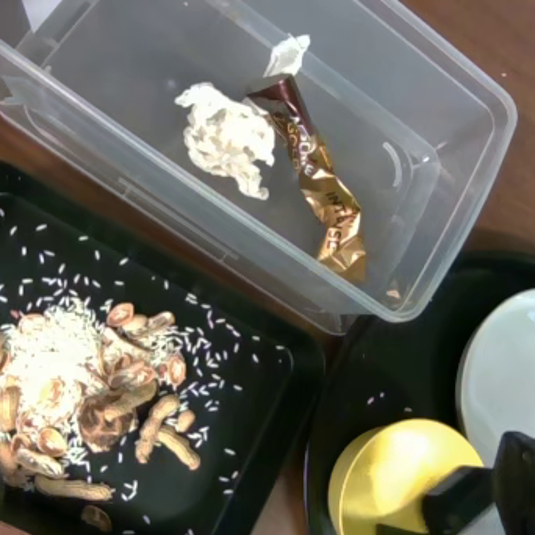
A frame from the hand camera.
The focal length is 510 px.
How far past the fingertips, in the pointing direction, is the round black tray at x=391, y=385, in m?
0.258 m
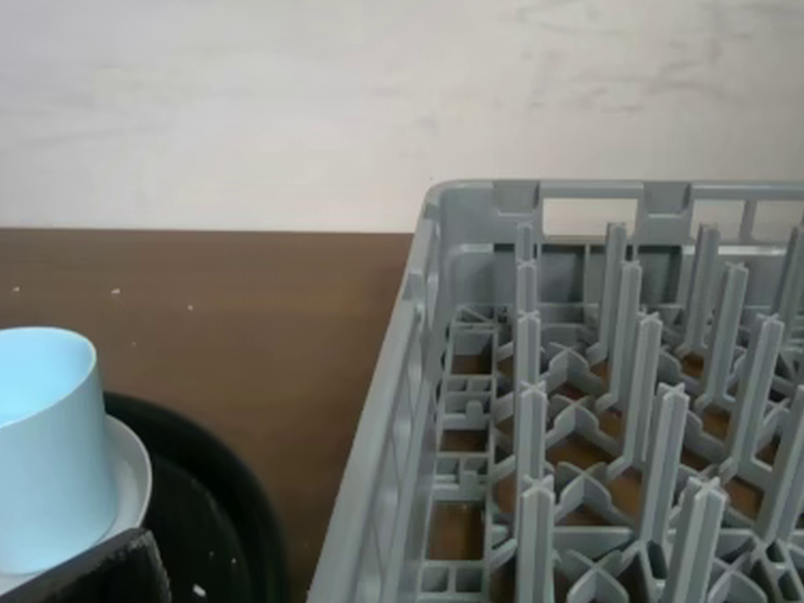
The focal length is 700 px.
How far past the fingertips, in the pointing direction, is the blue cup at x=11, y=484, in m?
0.138 m
